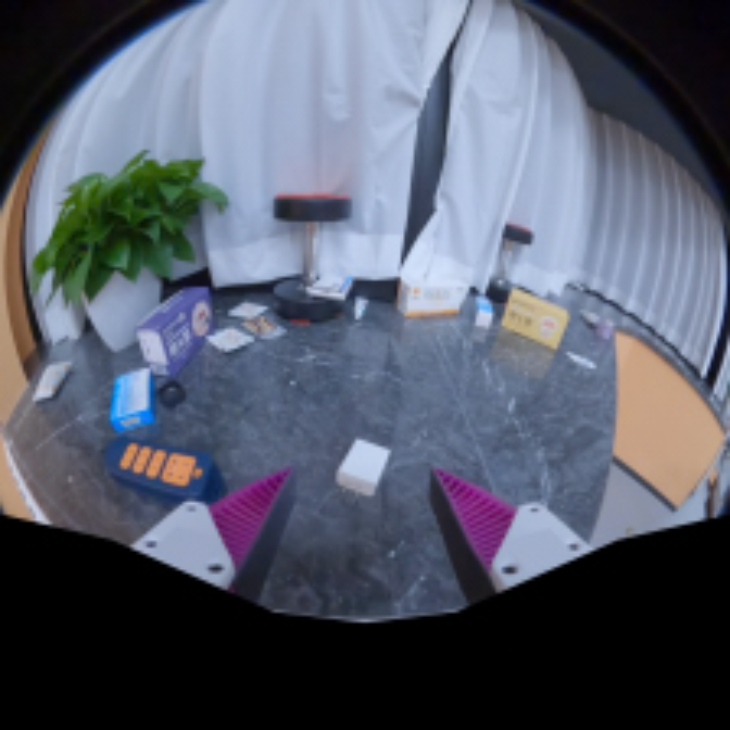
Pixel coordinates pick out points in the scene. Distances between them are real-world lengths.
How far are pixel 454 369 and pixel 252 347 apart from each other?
37.8 cm

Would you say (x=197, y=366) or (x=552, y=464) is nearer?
(x=552, y=464)

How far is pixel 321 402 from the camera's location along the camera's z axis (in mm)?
405

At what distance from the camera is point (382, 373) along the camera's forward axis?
0.480m

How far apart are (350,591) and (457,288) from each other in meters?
0.694

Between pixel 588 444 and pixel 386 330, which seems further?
pixel 386 330

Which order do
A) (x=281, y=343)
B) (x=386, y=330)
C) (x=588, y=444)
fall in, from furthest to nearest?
(x=386, y=330)
(x=281, y=343)
(x=588, y=444)

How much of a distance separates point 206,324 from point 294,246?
0.957ft

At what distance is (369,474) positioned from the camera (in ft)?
0.925

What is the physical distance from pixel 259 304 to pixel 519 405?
609 mm

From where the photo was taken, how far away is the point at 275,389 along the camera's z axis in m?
0.418

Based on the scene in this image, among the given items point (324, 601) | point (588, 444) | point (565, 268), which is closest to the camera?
point (324, 601)

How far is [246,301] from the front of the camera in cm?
66.2

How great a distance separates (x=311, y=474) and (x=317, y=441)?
0.162ft

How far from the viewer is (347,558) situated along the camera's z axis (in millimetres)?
225

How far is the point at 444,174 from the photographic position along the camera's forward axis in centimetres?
57.4

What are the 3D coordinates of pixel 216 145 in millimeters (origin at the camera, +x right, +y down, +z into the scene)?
(-299, -440, 376)

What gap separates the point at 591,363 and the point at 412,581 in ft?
2.368

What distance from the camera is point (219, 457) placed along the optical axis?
0.303 m

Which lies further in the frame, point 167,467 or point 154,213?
point 154,213

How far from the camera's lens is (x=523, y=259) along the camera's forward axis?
919 millimetres

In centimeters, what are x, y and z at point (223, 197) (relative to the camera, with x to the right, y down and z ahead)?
(-28.2, -33.1, 44.1)

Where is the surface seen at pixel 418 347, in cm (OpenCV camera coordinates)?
(10.7, -3.4, 56.5)
